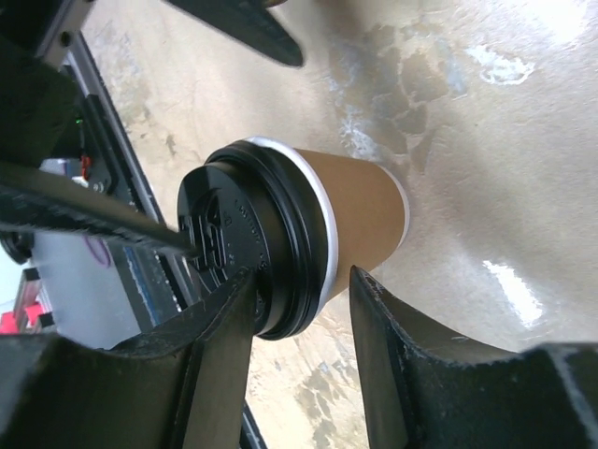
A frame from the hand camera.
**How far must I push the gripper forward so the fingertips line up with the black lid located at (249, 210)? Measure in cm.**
1 cm

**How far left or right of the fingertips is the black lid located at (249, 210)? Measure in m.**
Left by 0.02 m

